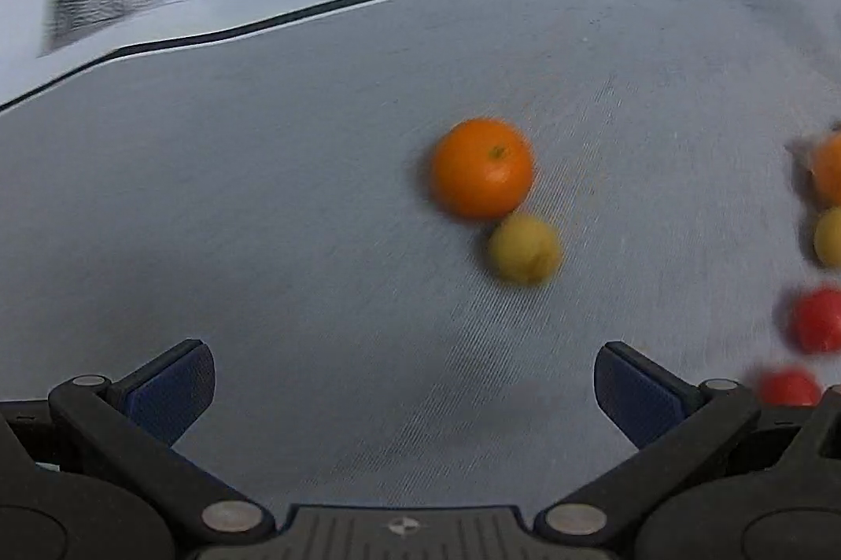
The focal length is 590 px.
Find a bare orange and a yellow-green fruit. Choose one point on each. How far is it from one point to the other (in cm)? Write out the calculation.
Bare orange: pixel (481, 167), depth ≈ 20.2 cm
Yellow-green fruit: pixel (525, 250), depth ≈ 19.9 cm
Gap in the image plane ≈ 3.2 cm
Depth gap = 20.2 − 19.9 = 0.3 cm
Straight-line distance = √(gap in the image plane² + depth gap²) = √(3.2² + 0.3²) = 3.2 cm
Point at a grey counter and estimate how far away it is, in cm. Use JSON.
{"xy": [109, 270], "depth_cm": 21.0}
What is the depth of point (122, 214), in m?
0.220
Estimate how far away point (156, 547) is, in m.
0.052
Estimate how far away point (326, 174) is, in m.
0.226
